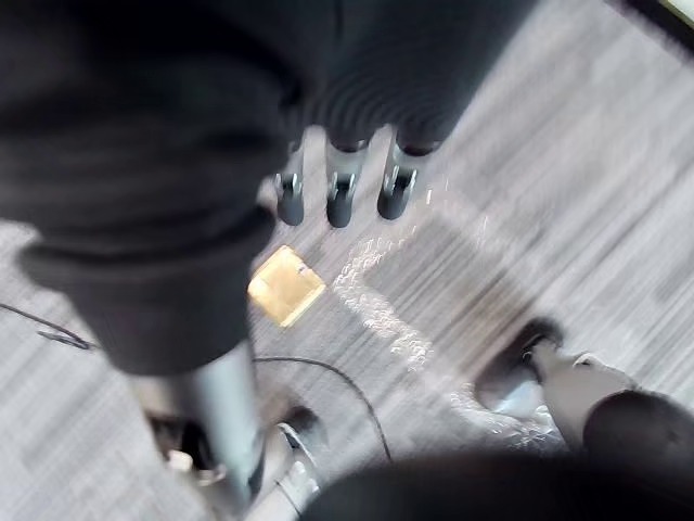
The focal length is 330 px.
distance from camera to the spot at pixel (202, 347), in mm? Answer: 115 mm
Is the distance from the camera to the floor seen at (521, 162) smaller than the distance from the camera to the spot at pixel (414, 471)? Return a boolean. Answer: False
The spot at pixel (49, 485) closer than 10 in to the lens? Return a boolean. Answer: False
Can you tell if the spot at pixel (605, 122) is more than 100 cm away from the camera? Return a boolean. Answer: False
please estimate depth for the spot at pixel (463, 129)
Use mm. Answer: 631 mm
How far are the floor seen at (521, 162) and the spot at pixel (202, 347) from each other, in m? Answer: 0.680 m
